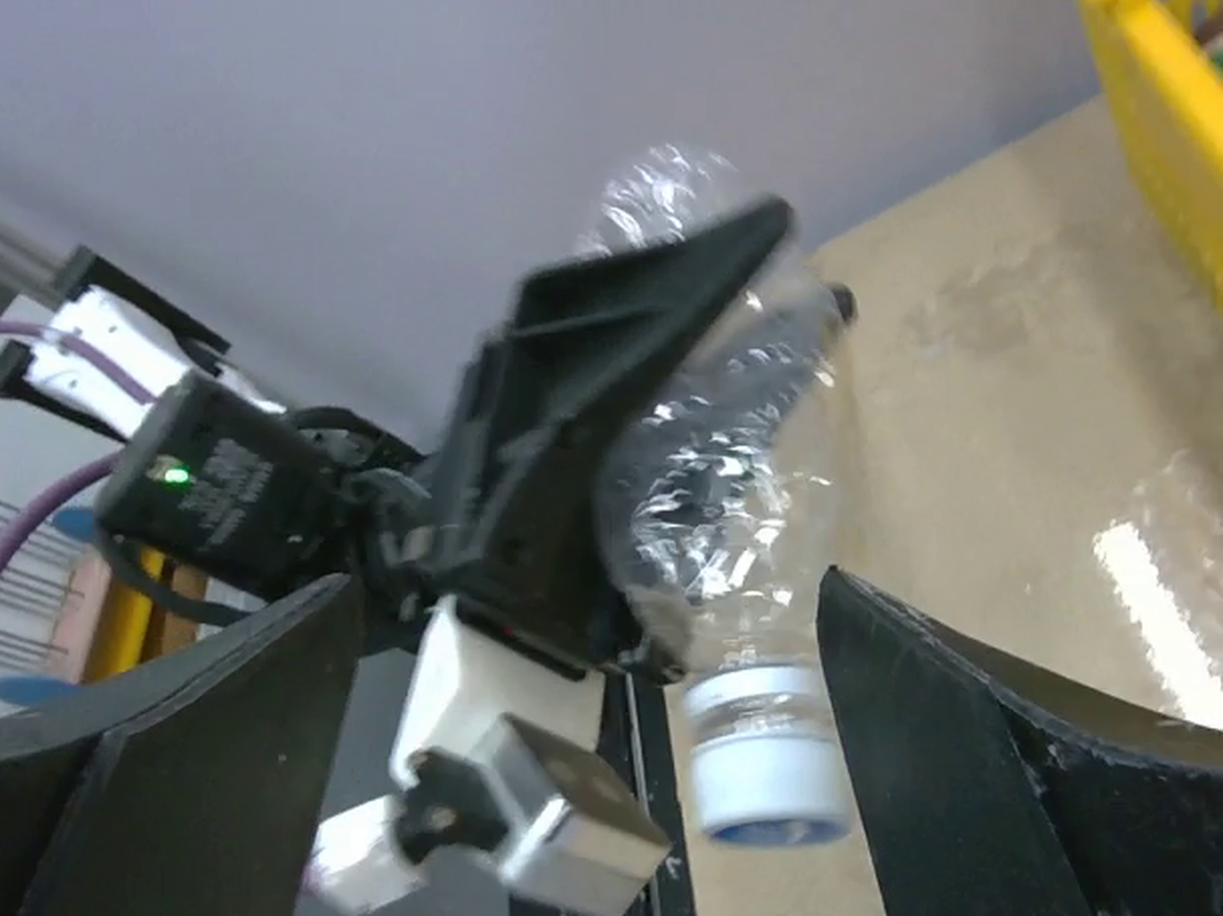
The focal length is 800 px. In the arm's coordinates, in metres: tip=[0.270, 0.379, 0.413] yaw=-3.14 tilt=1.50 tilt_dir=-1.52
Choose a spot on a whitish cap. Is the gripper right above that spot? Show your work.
Whitish cap: pixel (759, 765)
Spot straight below the gripper: (652, 634)
Offset right in the image ≈ 0.022 m
Offset up in the image ≈ -0.031 m
Image right, in the arm's axes = (cos(yaw), sin(yaw)) = (cos(-3.14), sin(-3.14)) = (-1.000, -0.002)
Image up, in the arm's axes = (-sin(yaw), cos(yaw)) = (0.002, -1.000)
Move = offset right × image right + offset up × image up = 0.022 × (-1.000, -0.002) + (-0.031) × (0.002, -1.000) = (-0.022, 0.031) m
New position = tip + move = (0.270, 0.379) + (-0.022, 0.031) = (0.248, 0.410) m
Length of the move = √((-0.022)² + 0.031²) = 0.038 m
Lined up (within 0.02 m)? 0.038 ≥ 0.02, so no
